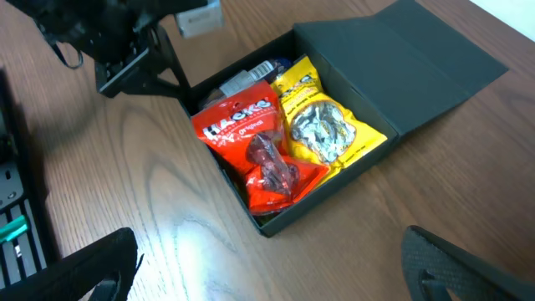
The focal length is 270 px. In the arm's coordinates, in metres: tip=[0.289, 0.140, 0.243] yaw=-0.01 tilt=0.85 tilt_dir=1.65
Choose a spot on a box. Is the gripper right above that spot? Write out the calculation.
Box: pixel (399, 66)
Going straight down, the gripper lands at: (287, 262)
Gap right in the image ≈ 0.165 m
Gap up in the image ≈ 0.251 m
Image right, in the arm's axes = (cos(yaw), sin(yaw)) = (cos(-0.01), sin(-0.01)) = (1.000, -0.010)
Image up, in the arm's axes = (-sin(yaw), cos(yaw)) = (0.010, 1.000)
Move = gap right × image right + gap up × image up = 0.165 × (1.000, -0.010) + 0.251 × (0.010, 1.000) = (0.168, 0.249) m
New position = tip + move = (0.289, 0.140) + (0.168, 0.249) = (0.457, 0.389) m
Distance to move = √(0.168² + 0.249²) = 0.300 m
Lined up (within 0.02 m)? 0.300 ≥ 0.02, so no
